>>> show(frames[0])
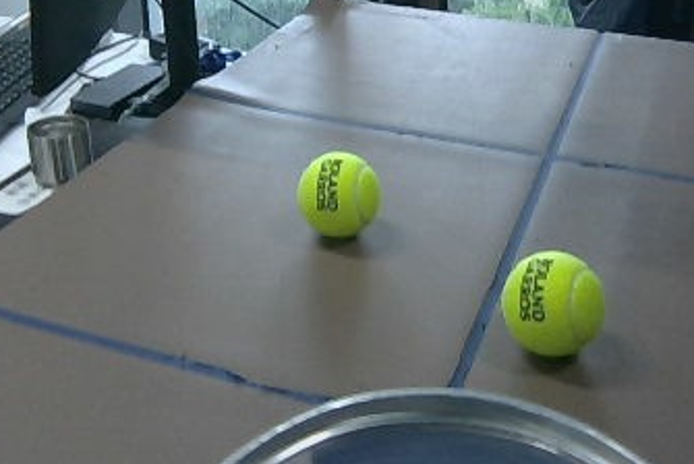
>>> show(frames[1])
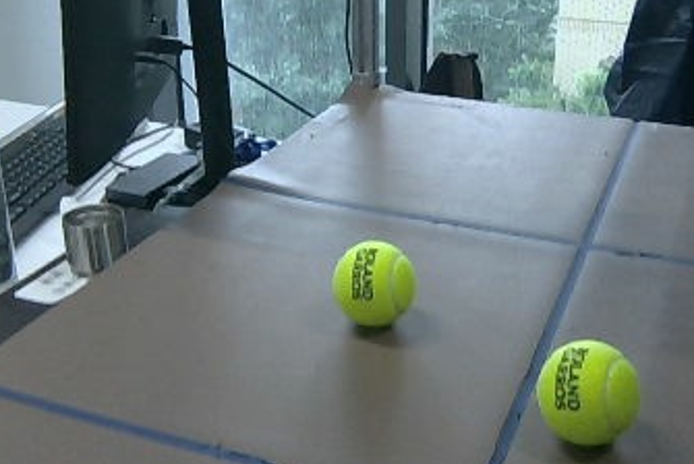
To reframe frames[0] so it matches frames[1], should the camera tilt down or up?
Up

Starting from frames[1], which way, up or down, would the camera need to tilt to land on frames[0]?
Down

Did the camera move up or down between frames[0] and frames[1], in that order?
Up

